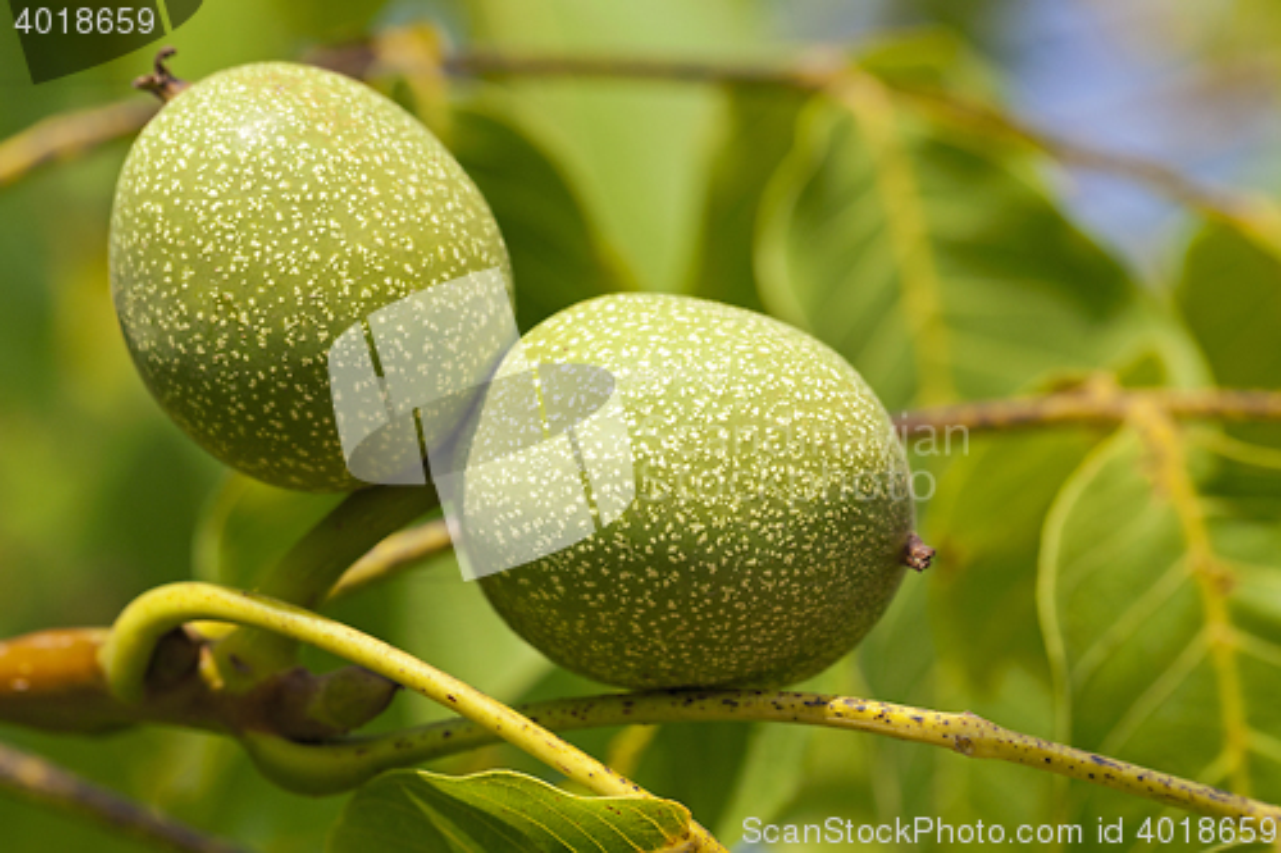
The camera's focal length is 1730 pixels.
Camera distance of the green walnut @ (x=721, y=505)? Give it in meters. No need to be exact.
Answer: 0.17 meters
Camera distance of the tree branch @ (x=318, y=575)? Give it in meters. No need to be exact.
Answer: 0.19 meters
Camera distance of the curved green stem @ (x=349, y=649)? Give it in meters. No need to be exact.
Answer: 0.17 meters
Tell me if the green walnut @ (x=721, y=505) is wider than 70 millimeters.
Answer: nope
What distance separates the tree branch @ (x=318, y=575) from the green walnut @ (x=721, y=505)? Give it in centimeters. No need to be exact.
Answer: 5 centimeters
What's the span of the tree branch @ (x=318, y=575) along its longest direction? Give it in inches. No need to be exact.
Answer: 1 inch
